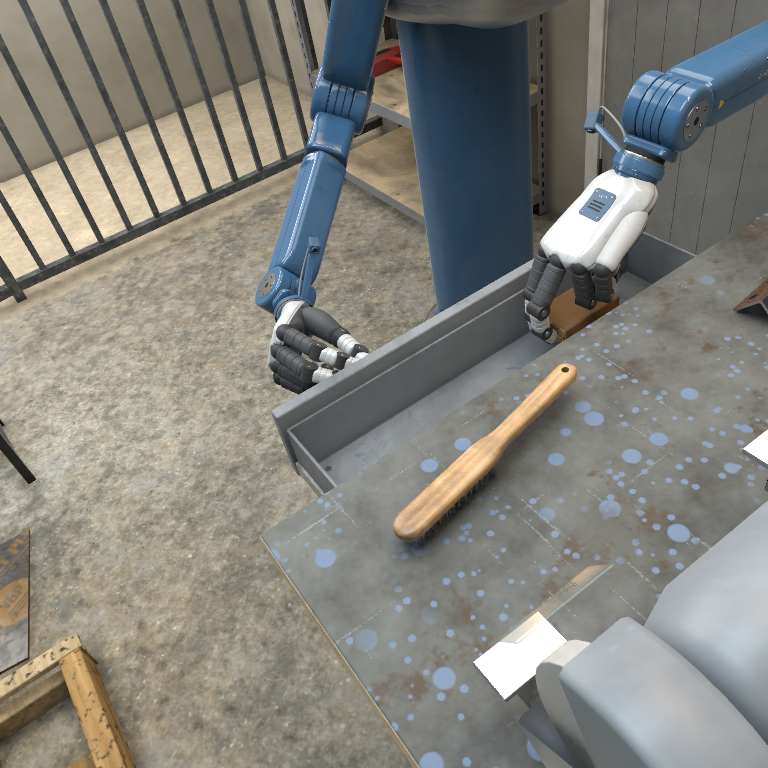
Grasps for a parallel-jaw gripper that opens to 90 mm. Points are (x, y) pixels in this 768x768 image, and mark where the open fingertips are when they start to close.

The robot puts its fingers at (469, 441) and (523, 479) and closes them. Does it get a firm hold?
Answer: Yes

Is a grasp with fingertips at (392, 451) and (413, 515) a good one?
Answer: No

